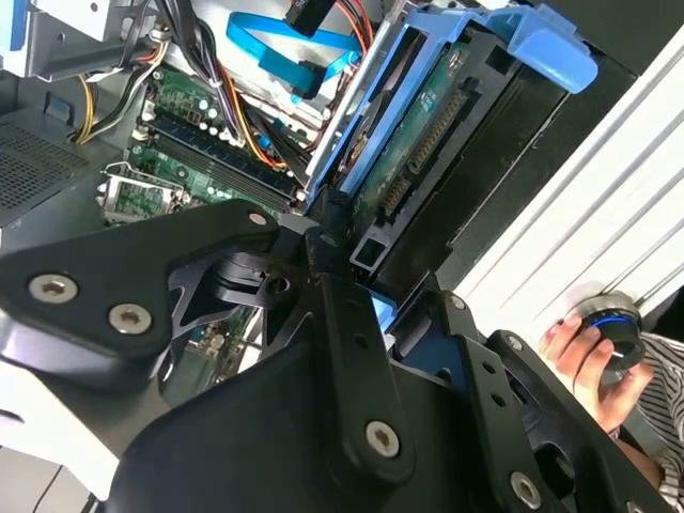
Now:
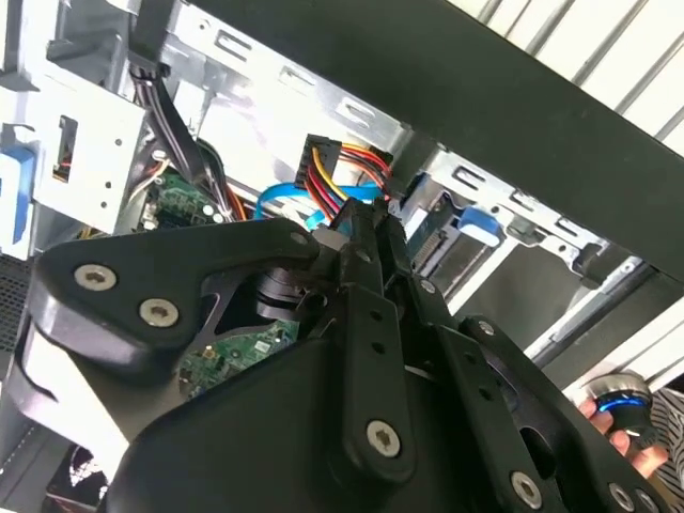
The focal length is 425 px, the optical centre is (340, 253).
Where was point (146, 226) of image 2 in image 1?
[145, 119]
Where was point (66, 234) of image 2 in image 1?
[63, 71]
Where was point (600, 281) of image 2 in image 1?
hidden
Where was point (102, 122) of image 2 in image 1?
out of view
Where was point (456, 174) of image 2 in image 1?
out of view
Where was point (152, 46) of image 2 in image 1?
out of view
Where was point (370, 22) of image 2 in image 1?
out of view
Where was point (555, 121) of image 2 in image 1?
out of view
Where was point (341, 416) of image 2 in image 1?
on the gripper
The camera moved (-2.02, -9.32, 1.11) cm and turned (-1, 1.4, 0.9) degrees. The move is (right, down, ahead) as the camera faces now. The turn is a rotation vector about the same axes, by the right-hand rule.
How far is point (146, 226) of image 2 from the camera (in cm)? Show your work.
Same point in image 1: (145, 119)
Lens distortion: small
Corrected for the turn = (145, 119) rotated by (1, -1.4, -0.9) degrees = (129, 112)
Shift in y = 112 - 226 = -114 px
Pixels from centre = 112 - 253 = -141 px
Depth = (focal length * move down - pixels from centre * move ahead) / shift = (425 * (-9.32) - (-141) * 1.11) / (-114) = (-3961 - (-156.51)) / (-114) = -3804.49 / (-114) = 33.4 cm
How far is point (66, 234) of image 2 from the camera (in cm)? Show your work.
Same point in image 1: (63, 71)
Lens distortion: small
Corrected for the turn = (63, 71) rotated by (1, -1.4, -0.9) degrees = (43, 64)
Shift in y = 64 - 234 = -170 px
Pixels from centre = 64 - 253 = -189 px
Depth = (focal length * move down - pixels from centre * move ahead) / shift = (425 * (-9.32) - (-189) * 1.11) / (-170) = (-3961 - (-209.79)) / (-170) = -3751.21 / (-170) = 22.1 cm
